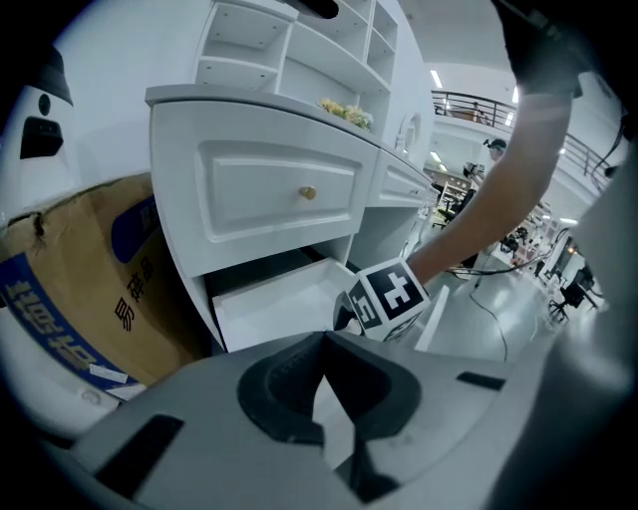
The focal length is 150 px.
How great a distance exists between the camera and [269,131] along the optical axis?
14.9 centimetres

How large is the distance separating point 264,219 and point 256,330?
0.831 feet

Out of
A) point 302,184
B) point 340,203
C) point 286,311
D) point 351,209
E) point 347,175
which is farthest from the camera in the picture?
point 286,311

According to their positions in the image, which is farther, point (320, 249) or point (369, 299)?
point (320, 249)

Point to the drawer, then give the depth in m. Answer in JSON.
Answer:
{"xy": [268, 305], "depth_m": 0.371}

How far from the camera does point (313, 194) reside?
215 mm

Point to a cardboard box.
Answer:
(90, 290)

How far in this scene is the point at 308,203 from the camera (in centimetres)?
24.8

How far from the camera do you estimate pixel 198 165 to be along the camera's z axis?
0.402 ft

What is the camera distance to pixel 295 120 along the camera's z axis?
15.8cm

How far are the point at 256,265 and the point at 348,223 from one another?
346 mm

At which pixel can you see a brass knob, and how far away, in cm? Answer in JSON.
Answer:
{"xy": [309, 192], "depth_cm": 21.1}

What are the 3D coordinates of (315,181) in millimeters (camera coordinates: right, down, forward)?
(-9, -123, 234)

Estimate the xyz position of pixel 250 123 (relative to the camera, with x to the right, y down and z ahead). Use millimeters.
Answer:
(-81, -153, 130)

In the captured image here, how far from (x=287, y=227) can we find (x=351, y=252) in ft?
3.270

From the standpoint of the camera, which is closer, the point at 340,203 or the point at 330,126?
the point at 330,126

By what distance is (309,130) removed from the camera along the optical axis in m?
0.178

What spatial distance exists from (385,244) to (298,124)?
0.928 meters

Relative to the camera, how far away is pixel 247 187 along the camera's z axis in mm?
172

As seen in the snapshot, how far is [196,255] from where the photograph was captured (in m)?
0.166
